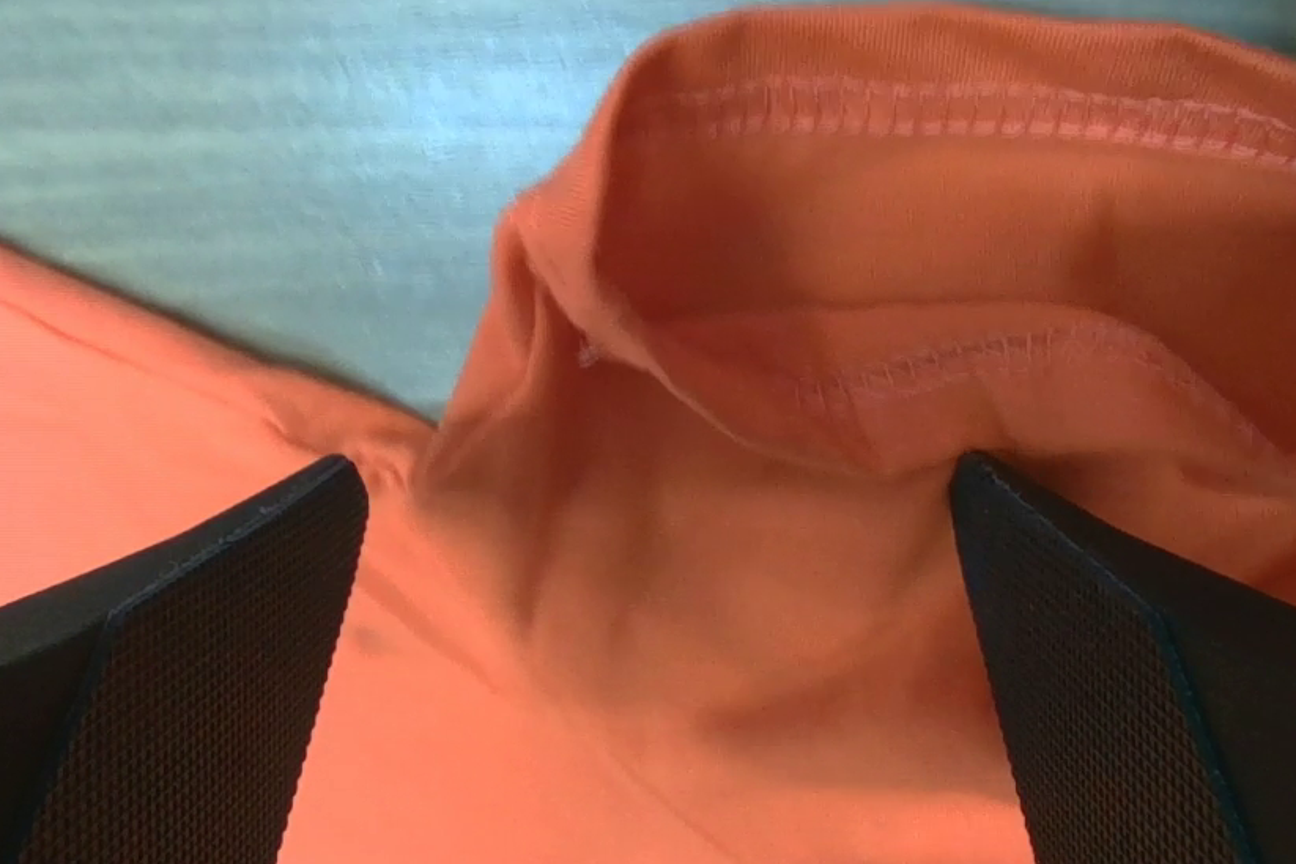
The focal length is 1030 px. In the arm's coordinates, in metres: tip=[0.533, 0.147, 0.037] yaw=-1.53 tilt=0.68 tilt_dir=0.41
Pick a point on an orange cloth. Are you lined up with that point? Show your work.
Orange cloth: at (920, 233)
Where the gripper would land if lowered vertically: (672, 463)
Offset right in the picture ≈ 0.035 m
Offset up in the picture ≈ 0.036 m
Picture right, in the arm's axes = (cos(yaw), sin(yaw)) = (cos(-1.53), sin(-1.53)) = (0.041, -0.999)
Picture up, in the arm's axes = (-sin(yaw), cos(yaw)) = (0.999, 0.041)
Move = offset right * picture right + offset up * picture up = 0.035 * (0.041, -0.999) + 0.036 * (0.999, 0.041) = (0.037, -0.033) m
Goal = tip + move = (0.533, 0.147) + (0.037, -0.033) = (0.570, 0.114) m
Length of the move = sqrt(0.037^2 + (-0.033)^2) = 0.050 m
Lined up (within 0.02 m)? 0.050 >= 0.02, so no
